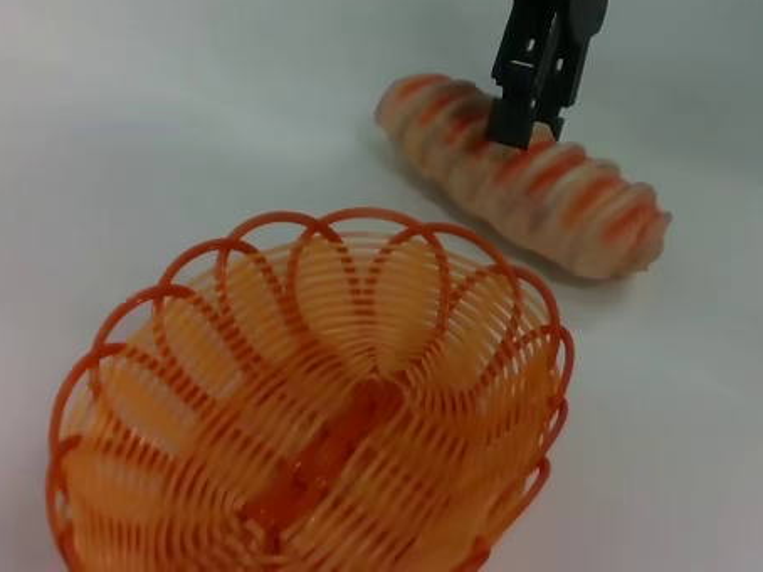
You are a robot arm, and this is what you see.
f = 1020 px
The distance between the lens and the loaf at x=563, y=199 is forty-two centimetres.
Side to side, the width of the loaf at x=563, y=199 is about five centimetres.
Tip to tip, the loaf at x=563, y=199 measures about fourteen centimetres.
